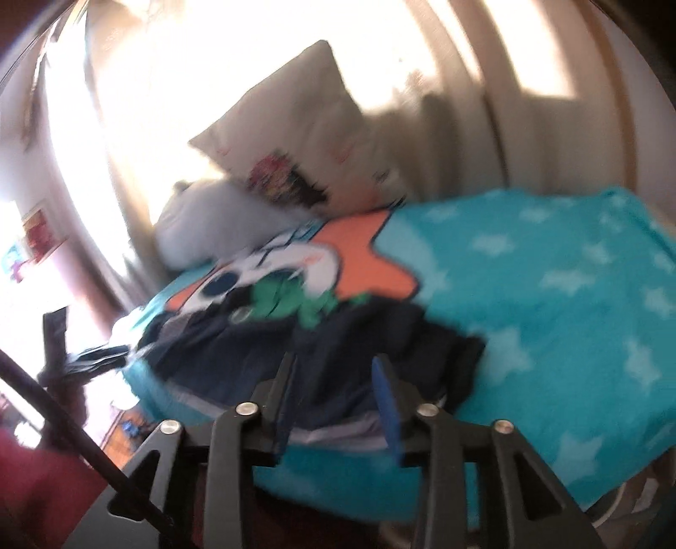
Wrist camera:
> When you look at this picture and think about how far things are from the camera, which would you say is nearer, the pants near x=338, y=351 or the surface at x=174, y=207?
pants near x=338, y=351
> Estimate the camera's range to the blanket near x=549, y=296. I need it in cm.
17
> dist the blanket near x=549, y=296 to the pants near x=338, y=351? I need it in cm.
19
> Depth-wise, how much farther is the surface at x=413, y=211 than the surface at x=269, y=460? I need it in cm.
34
